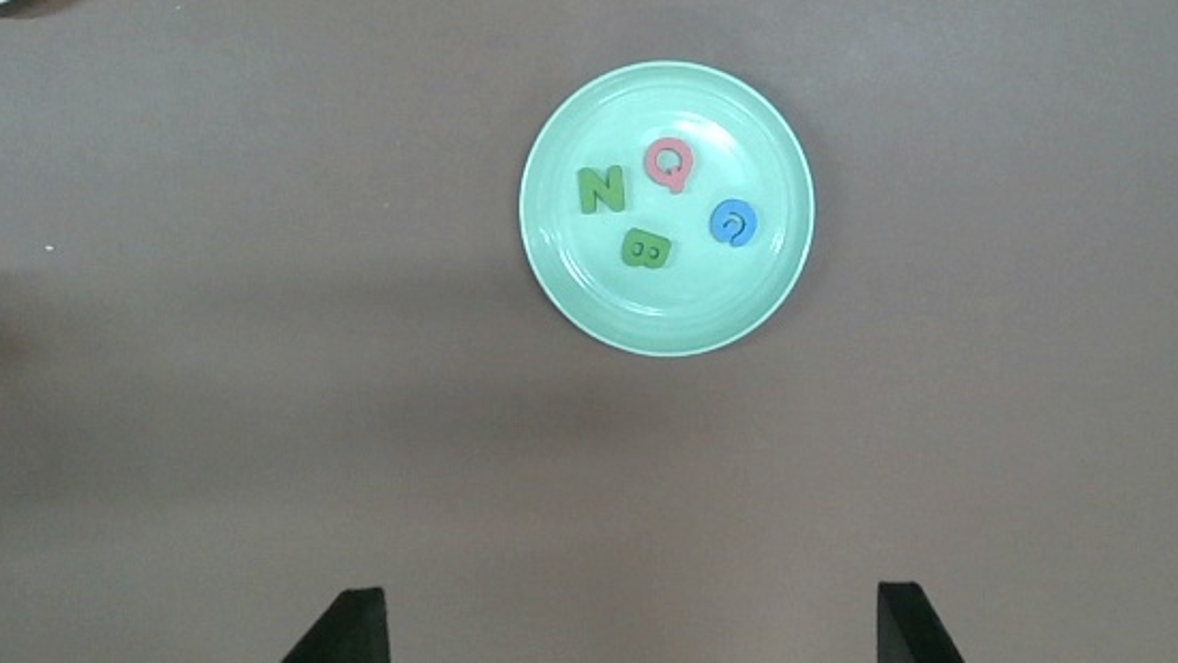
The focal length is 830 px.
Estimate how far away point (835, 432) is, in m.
0.607
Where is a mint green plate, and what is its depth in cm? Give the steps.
Location: (666, 187)
Edges: (520, 209), (814, 209)
Size in pixels = 814 - 520 = 294 px
Physical size ~ 19.8 cm
Distance from the camera = focal length * physical size / size in pixels = 830 * 19.8 / 294 = 55.9 cm
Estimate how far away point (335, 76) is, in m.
0.574
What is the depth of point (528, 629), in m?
0.642
